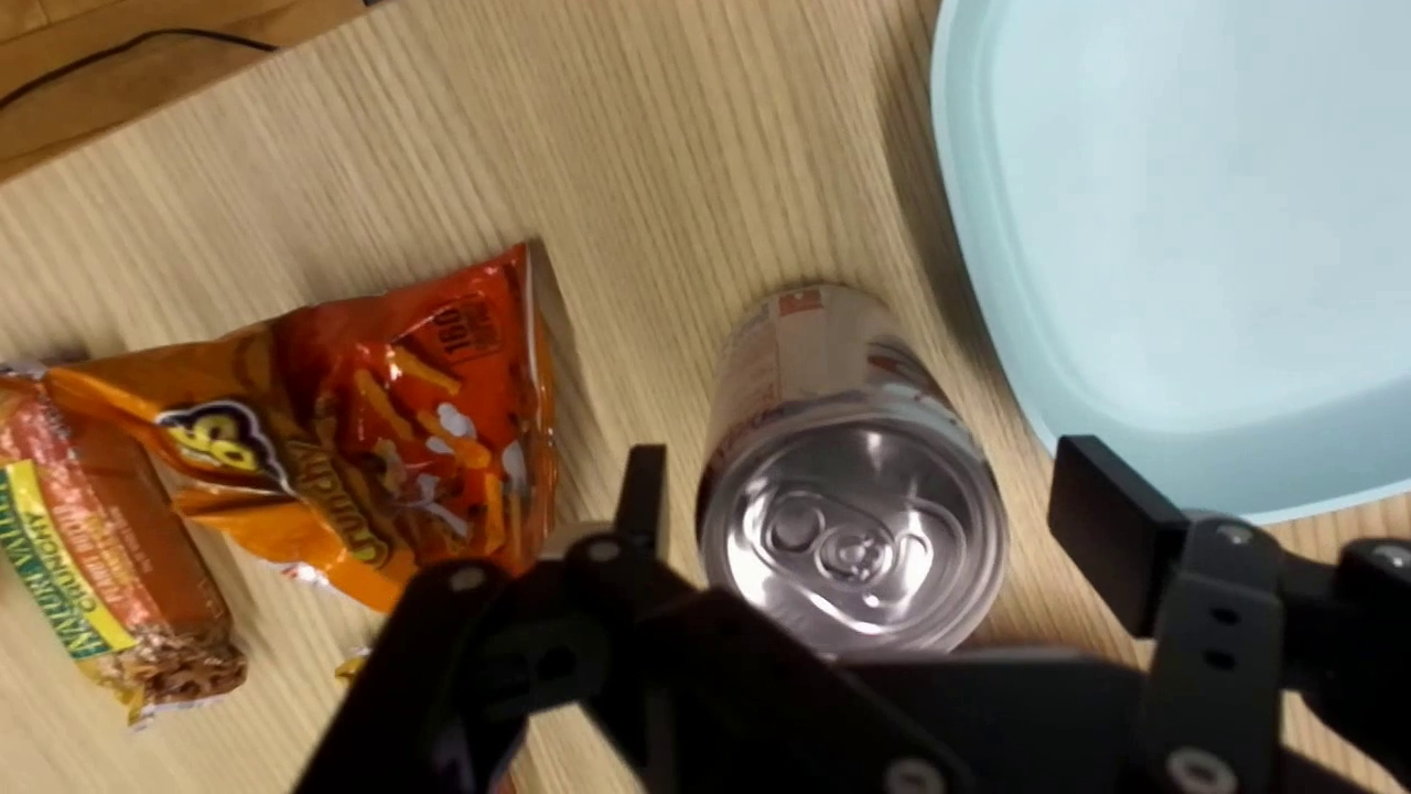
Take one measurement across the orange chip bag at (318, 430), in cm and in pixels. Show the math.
Physical span ≈ 7.8 cm
Edges: (288, 314), (364, 602)
Span in the image = √((364 − 288)² + (602 − 314)²) = 298 px
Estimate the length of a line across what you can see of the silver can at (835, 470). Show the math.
Physical span ≈ 4.7 cm
Edges: (704, 470), (989, 470)
Span in the image = 989 − 704 = 285 px
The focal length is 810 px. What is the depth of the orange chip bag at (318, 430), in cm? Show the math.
Distance = focal length × physical span ÷ span in the image = 810 × 7.8 ÷ 298 = 21.2 cm
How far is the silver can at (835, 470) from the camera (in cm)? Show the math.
Distance = focal length × physical span ÷ span in the image = 810 × 4.7 ÷ 285 = 13.4 cm
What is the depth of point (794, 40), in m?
0.217
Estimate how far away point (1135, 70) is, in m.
0.212
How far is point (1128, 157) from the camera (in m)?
0.219
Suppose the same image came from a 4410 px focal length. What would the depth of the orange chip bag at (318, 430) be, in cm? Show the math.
Distance = focal length × physical span ÷ span in the image = 4410 × 7.8 ÷ 298 = 115.4 cm
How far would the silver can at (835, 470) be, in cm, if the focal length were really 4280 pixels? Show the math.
Distance = focal length × physical span ÷ span in the image = 4280 × 4.7 ÷ 285 = 70.6 cm
